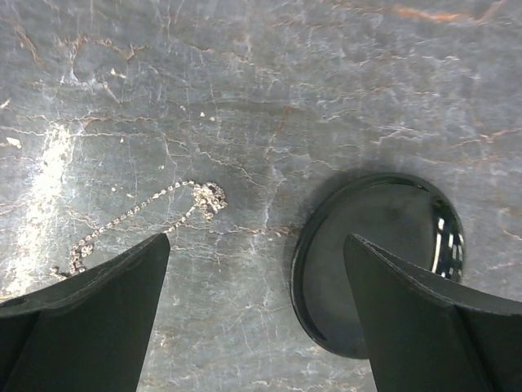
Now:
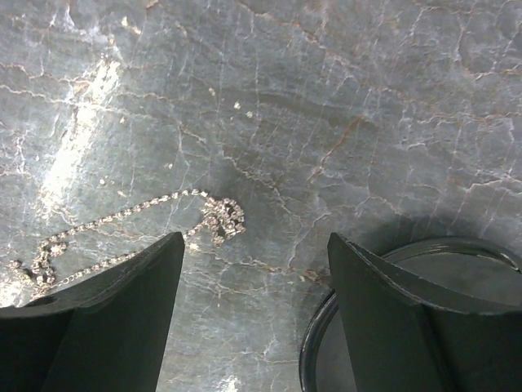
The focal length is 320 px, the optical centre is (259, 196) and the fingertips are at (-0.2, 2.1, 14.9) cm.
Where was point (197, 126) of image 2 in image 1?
[177, 134]
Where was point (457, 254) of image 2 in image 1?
[382, 185]
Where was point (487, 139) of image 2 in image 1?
[380, 104]
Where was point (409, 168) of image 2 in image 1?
[333, 135]
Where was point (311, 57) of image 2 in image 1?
[246, 72]
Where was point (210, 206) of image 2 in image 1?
[198, 190]
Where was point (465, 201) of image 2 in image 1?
[379, 151]
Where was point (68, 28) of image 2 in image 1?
[73, 83]
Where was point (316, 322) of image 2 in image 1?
[295, 267]
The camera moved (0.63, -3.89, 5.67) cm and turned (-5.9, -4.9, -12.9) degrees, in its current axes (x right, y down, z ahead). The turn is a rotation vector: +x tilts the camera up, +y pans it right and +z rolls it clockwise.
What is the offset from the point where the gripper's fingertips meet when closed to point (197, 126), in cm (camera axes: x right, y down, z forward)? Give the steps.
Match in image 1: (177, 134)
Lens distortion: small
Corrected for the turn = (177, 134) rotated by (5.9, 4.9, 12.9) degrees = (223, 86)
Shift in y = 86 - 126 = -40 px
Pixels from centre = 86 - 196 = -110 px
Depth = (focal length × move down - pixels from centre × move ahead) / shift = (320 × (-3.89) - (-110) × 5.67) / (-40) = (-1244.8 - (-623.7)) / (-40) = -621.1 / (-40) = 15.5 cm
Right of the camera = (x - centre x) × depth / focal length = (197 - 259) × 15.5 / 320 = -3.0 cm
Down from the camera = (y - centre y) × depth / focal length = (126 - 196) × 15.5 / 320 = -3.4 cm
Offset = (right, down, depth) - fingertips = (-3.0, -3.4, 15.5) - (-0.2, 2.1, 14.9) = (-2.8, -5.5, 0.6) cm
Between the fingers? no
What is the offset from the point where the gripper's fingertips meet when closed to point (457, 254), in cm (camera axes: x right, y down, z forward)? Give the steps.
Match in image 1: (382, 185)
Lens distortion: small
Corrected for the turn = (382, 185) rotated by (5.9, 4.9, 12.9) degrees = (418, 183)
Shift in y = 183 - 254 = -71 px
Pixels from centre = 183 - 196 = -13 px
Depth = (focal length × move down - pixels from centre × move ahead) / shift = (320 × (-3.89) - (-13) × 5.67) / (-71) = (-1244.8 - (-73.71)) / (-71) = -1171.09 / (-71) = 16.5 cm
Right of the camera = (x - centre x) × depth / focal length = (457 - 259) × 16.5 / 320 = 10.2 cm
Down from the camera = (y - centre y) × depth / focal length = (254 - 196) × 16.5 / 320 = 3.0 cm
Offset = (right, down, depth) - fingertips = (10.2, 3.0, 16.5) - (-0.2, 2.1, 14.9) = (10.4, 0.9, 1.6) cm
Between the fingers? no
